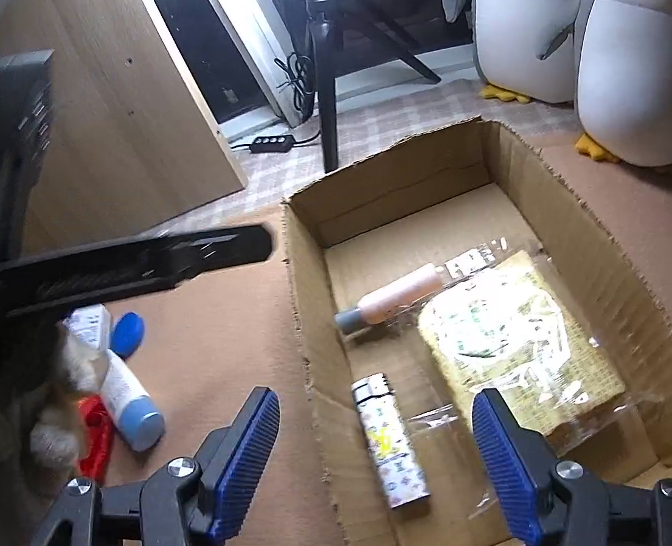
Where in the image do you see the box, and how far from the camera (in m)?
[303, 314], 0.214 m

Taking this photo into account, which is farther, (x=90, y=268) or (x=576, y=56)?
(x=576, y=56)

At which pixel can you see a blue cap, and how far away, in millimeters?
(133,408), 273 millimeters

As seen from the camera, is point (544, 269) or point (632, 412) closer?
point (632, 412)

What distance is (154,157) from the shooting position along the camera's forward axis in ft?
1.33

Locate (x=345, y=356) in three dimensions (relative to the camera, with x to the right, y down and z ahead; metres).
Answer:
(0.006, 0.056, 0.246)

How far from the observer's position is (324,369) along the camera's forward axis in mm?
204

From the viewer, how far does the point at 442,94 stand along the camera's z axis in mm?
399

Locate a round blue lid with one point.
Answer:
(128, 334)

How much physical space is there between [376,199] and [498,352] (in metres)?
0.16

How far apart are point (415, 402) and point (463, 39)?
1.484ft

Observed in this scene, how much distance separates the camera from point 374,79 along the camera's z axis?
0.45m

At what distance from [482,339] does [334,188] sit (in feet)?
0.51

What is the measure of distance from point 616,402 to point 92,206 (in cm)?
61.4

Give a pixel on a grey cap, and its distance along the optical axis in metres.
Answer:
(351, 320), 0.243 metres

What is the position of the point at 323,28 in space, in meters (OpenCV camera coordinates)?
(-0.018, -0.240, 0.312)

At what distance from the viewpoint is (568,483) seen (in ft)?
0.20

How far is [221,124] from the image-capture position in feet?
1.73

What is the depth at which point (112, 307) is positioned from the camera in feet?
1.38

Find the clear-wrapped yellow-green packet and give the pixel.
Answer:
(525, 343)

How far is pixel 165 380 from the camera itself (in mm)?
313
